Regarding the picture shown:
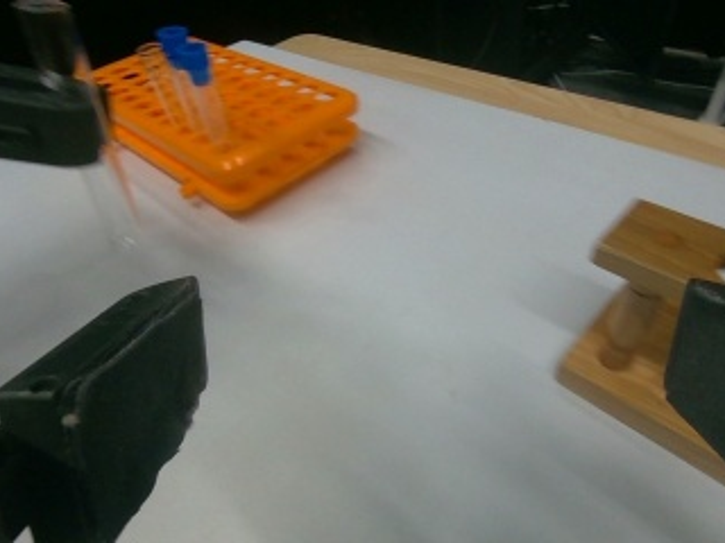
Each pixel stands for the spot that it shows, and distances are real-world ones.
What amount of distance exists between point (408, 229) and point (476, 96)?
0.235m

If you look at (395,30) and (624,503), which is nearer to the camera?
(624,503)

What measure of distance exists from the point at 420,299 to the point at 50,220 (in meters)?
0.283

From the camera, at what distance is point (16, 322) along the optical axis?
296mm

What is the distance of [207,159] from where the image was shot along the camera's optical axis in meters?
0.313

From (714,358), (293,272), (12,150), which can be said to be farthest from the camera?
(293,272)

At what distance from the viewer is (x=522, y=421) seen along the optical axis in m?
0.212

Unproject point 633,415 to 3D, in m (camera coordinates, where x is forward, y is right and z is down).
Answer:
(0.198, 0.112, 0.060)

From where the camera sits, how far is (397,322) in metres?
0.261

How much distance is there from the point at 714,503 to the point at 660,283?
0.094 m

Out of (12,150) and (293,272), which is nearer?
(12,150)

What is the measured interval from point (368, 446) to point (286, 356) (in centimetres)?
6.6

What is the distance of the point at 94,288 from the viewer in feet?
1.015

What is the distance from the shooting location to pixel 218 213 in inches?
13.85

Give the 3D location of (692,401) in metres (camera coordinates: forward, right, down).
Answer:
(0.078, 0.054, 0.021)

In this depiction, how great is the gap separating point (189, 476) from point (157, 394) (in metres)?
0.165

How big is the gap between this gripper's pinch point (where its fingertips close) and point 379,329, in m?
0.150

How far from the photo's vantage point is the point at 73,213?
0.373 m

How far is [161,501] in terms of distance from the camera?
208 mm

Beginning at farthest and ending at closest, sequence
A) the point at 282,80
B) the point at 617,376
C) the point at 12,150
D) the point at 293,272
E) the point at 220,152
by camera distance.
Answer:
the point at 282,80 > the point at 220,152 > the point at 293,272 > the point at 617,376 > the point at 12,150

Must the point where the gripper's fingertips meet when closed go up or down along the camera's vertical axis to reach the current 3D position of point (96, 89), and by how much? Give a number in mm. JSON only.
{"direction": "up", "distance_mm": 73}

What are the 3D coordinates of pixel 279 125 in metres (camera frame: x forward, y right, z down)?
(0.337, -0.056, -0.099)

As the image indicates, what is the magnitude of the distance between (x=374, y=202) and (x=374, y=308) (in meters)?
0.098

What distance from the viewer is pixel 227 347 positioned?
0.263 metres

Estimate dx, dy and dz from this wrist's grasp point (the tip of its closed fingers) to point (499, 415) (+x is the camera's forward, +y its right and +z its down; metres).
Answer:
(0.103, 0.047, 0.057)

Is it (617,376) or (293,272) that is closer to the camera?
(617,376)

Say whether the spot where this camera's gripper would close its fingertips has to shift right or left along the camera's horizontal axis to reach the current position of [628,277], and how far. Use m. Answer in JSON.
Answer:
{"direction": "right", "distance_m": 0.076}
